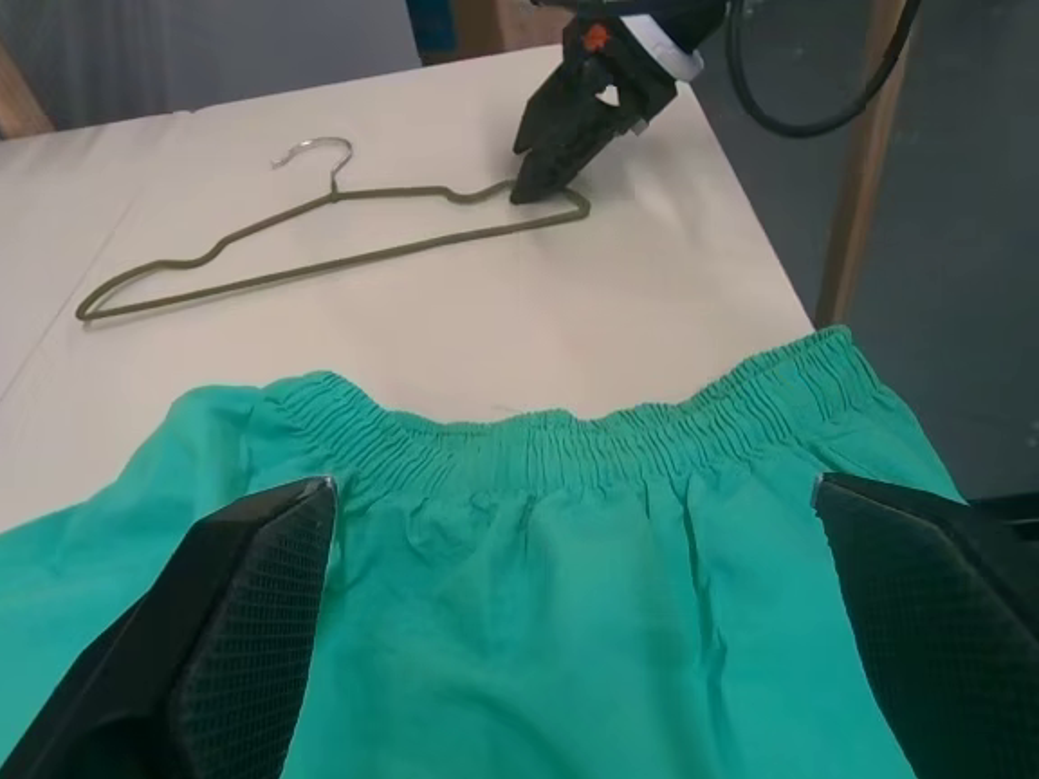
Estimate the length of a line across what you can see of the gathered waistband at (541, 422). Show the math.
Physical size ≈ 19.7 cm
Edges: (312, 442), (890, 392)
Size in pixels = √((890 − 312)² + (442 − 392)²) = 580 px
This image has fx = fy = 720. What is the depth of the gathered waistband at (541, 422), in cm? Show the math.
Distance from the camera = focal length × physical size ÷ size in pixels = 720 × 19.7 ÷ 580 = 24.5 cm
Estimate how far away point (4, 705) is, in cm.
20.5
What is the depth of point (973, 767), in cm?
7.0
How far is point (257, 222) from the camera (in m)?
0.415
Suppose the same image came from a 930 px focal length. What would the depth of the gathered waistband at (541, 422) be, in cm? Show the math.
Distance from the camera = focal length × physical size ÷ size in pixels = 930 × 19.7 ÷ 580 = 31.6 cm
